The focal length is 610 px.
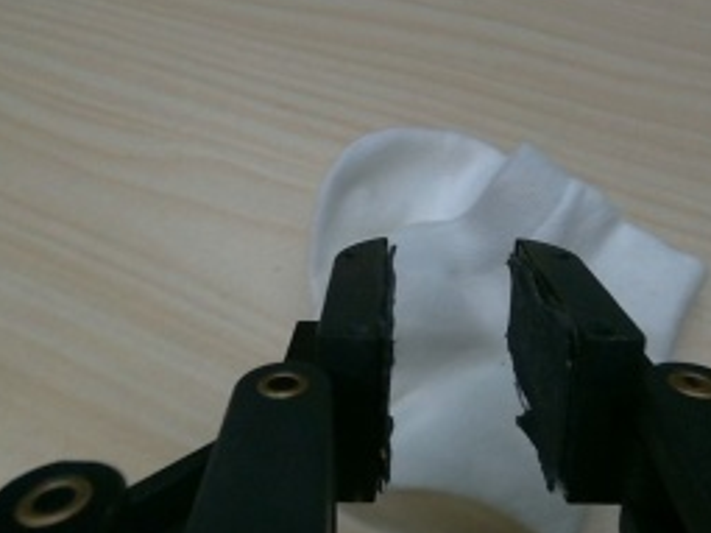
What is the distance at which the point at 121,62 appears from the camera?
0.228 meters

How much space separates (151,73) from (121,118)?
22 millimetres

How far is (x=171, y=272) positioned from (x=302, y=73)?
0.286 feet

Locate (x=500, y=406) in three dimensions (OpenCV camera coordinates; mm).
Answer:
(32, 31, 134)

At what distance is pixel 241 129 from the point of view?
20.6cm

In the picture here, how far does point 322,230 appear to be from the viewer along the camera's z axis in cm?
16.7

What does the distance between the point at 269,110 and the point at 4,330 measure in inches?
4.14

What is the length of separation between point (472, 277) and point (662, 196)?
78 mm

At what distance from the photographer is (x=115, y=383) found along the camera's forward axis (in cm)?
16.5

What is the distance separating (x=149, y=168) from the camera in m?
0.201

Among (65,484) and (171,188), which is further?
(171,188)

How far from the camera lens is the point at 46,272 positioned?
0.185 m

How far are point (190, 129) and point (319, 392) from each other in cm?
16.0

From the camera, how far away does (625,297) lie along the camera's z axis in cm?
14.8

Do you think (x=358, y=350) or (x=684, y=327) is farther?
(x=684, y=327)

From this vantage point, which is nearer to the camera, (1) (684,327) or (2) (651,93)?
(1) (684,327)

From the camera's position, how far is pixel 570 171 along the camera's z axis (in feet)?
0.609

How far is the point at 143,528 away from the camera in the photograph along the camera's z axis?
65 millimetres

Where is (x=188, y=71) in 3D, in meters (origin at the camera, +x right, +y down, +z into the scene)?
(-0.061, -0.071, 0.223)

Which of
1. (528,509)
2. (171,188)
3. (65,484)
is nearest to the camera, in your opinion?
(65,484)

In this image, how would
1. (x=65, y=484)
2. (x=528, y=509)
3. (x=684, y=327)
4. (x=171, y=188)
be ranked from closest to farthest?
(x=65, y=484), (x=528, y=509), (x=684, y=327), (x=171, y=188)

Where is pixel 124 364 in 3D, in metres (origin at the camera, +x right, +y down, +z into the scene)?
(-0.062, 0.026, 0.168)

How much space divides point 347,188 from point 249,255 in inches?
1.43
